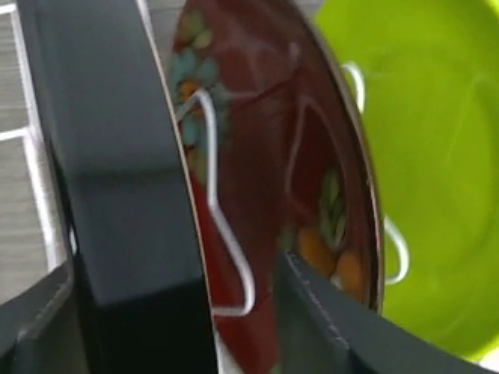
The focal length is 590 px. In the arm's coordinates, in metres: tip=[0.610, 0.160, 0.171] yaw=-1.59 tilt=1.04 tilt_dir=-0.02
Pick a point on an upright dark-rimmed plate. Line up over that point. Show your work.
Upright dark-rimmed plate: at (112, 254)
Going straight down, the gripper lands at: (185, 263)
Offset right in the image: about -0.011 m
Offset up in the image: about -0.001 m
Image right, in the arm's axes = (cos(yaw), sin(yaw)) = (cos(-1.59), sin(-1.59)) = (-0.019, -1.000)
Image up, in the arm's axes = (-sin(yaw), cos(yaw)) = (1.000, -0.019)
Move = offset right * image right + offset up * image up = -0.011 * (-0.019, -1.000) + (-0.001) * (1.000, -0.019) = (-0.001, 0.011) m
Target = tip + move = (0.610, 0.160) + (-0.001, 0.011) = (0.609, 0.171) m
Distance to move = sqrt((-0.001)^2 + 0.011^2) = 0.011 m
Already lined up (within 0.02 m)? 0.011 < 0.02, so yes
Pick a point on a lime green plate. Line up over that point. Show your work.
Lime green plate: at (451, 148)
Going straight down, the gripper lands at: (185, 263)
Offset right in the image: about 0.092 m
Offset up in the image: about 0.044 m
Image right, in the arm's axes = (cos(yaw), sin(yaw)) = (cos(-1.59), sin(-1.59)) = (-0.019, -1.000)
Image up, in the arm's axes = (-sin(yaw), cos(yaw)) = (1.000, -0.019)
Move = offset right * image right + offset up * image up = 0.092 * (-0.019, -1.000) + 0.044 * (1.000, -0.019) = (0.042, -0.093) m
Target = tip + move = (0.610, 0.160) + (0.042, -0.093) = (0.652, 0.067) m
Distance to move = sqrt(0.042^2 + (-0.093)^2) = 0.102 m
Already lined up (within 0.02 m)? 0.102 >= 0.02, so no
